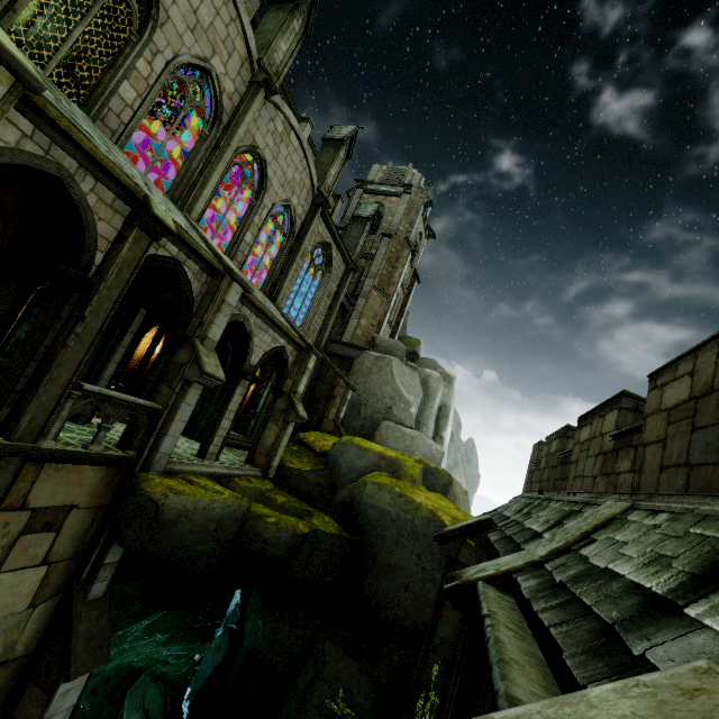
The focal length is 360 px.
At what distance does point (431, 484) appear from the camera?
15430mm

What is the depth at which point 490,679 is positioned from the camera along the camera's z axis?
2.35 metres

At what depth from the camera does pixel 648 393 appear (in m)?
5.36

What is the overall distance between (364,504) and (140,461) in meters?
7.39

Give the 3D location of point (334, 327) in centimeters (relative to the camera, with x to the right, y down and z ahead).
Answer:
(-180, -228, 2558)

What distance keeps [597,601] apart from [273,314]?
11.9 m

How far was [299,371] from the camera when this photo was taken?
50.3ft

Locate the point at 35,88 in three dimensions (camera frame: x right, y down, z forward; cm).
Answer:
(-479, -401, 531)

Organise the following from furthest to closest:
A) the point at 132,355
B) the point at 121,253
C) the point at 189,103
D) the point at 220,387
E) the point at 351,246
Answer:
the point at 132,355
the point at 351,246
the point at 220,387
the point at 189,103
the point at 121,253

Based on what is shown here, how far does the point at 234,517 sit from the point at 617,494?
8.93m

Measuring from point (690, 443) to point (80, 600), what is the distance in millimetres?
11664

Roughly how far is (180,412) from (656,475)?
9.64 meters

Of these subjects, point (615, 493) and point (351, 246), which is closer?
point (615, 493)

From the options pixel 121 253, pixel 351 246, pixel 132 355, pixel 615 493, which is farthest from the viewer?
pixel 132 355

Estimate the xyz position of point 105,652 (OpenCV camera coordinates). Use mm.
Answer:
(-5795, 6665, 8188)

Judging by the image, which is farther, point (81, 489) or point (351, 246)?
point (351, 246)

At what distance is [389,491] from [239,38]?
1648 centimetres

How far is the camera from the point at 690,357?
4496 mm

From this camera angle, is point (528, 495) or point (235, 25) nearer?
point (528, 495)

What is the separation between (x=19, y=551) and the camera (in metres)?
7.11

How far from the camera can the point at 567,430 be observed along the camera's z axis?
385 inches

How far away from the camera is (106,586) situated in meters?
8.60

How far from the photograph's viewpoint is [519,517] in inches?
339
